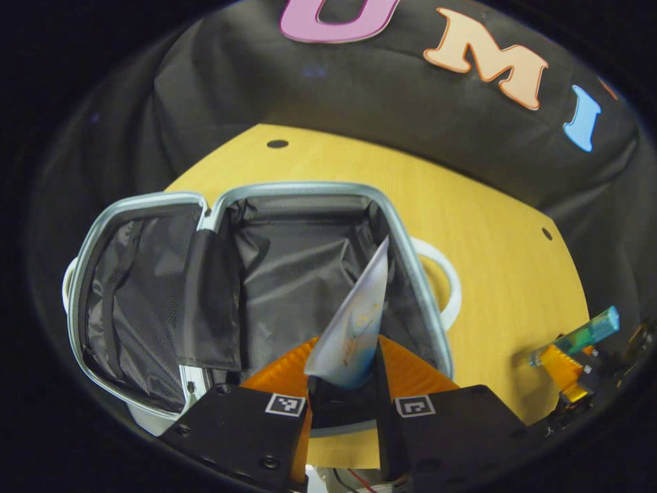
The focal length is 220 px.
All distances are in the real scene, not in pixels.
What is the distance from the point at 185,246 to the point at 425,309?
0.273 m

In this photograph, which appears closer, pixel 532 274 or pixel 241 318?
pixel 241 318

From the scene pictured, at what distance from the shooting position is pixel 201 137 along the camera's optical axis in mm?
591

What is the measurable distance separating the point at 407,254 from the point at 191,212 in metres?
0.280

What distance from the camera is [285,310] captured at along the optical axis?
239 mm

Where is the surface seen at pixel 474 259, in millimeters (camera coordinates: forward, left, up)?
(334, -264, -27)

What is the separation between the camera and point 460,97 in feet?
1.099

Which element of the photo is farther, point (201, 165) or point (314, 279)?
point (201, 165)

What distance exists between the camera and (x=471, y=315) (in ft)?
0.864

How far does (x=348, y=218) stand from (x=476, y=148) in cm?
47.2

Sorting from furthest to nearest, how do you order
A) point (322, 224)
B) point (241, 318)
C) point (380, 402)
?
point (322, 224) → point (241, 318) → point (380, 402)

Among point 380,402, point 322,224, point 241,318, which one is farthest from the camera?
point 322,224

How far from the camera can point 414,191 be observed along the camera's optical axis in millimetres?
436

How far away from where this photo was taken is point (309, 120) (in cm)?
53.2

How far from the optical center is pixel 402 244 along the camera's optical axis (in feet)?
0.778

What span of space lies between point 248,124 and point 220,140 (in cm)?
13.4

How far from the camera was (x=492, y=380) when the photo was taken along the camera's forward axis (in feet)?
0.630

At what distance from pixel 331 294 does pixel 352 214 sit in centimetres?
13.3

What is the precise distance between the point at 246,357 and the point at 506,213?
67.8 centimetres

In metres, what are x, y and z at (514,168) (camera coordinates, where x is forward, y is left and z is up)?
(0.438, -0.544, 0.273)

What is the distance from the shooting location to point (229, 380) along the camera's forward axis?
6.61 inches

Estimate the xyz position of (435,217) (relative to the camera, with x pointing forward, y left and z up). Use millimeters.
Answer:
(391, -209, 67)

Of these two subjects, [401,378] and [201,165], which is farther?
[201,165]
